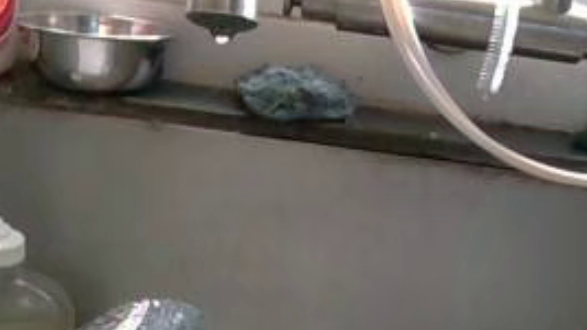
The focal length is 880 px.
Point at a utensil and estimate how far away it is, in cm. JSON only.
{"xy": [84, 51], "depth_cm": 47.1}
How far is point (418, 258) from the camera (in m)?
0.503
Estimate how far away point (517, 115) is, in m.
0.531
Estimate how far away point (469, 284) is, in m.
0.508
